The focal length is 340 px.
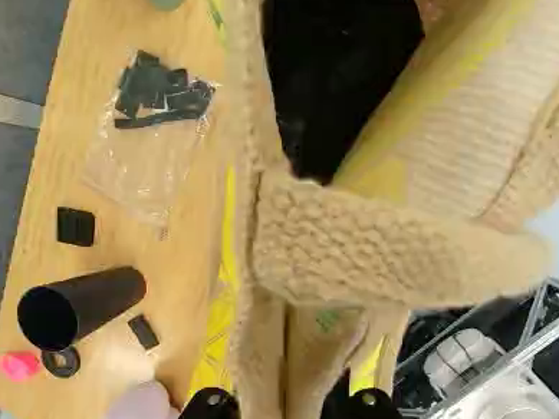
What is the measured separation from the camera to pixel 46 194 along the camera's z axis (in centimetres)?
59.8

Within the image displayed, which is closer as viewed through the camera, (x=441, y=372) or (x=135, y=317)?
(x=135, y=317)

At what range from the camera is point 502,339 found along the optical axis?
2.492ft

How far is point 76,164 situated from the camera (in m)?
0.586

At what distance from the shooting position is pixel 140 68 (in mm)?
557

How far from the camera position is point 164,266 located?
569mm

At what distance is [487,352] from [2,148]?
1.007 metres

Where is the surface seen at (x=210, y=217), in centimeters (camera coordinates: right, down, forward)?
(-10.8, 1.5, 55.2)

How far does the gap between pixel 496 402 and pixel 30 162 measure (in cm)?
97.4

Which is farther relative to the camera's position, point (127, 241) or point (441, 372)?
point (441, 372)

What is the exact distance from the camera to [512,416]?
0.597 meters

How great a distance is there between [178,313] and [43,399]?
0.340 metres

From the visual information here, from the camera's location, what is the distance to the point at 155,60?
0.553 metres

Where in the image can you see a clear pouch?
[140, 177]

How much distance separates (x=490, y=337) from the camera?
777 millimetres

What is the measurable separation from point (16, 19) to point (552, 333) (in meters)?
1.023

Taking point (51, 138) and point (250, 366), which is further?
point (51, 138)

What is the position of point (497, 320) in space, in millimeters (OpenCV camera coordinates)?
(540, 275, 810)
